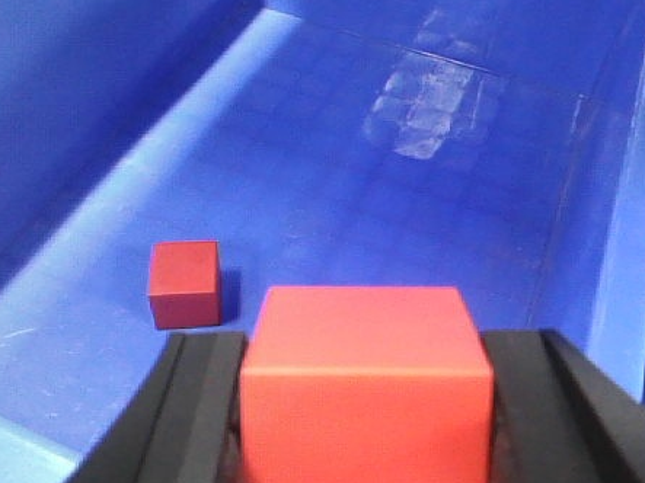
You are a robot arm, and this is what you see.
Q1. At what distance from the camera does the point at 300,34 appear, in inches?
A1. 23.8 inches

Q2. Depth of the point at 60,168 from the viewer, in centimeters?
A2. 47.2 centimeters

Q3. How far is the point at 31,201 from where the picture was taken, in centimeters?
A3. 45.6 centimeters

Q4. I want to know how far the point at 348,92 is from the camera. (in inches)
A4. 22.0 inches

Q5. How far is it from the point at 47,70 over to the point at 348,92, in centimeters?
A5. 22.4 centimeters

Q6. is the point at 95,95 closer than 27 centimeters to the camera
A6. No

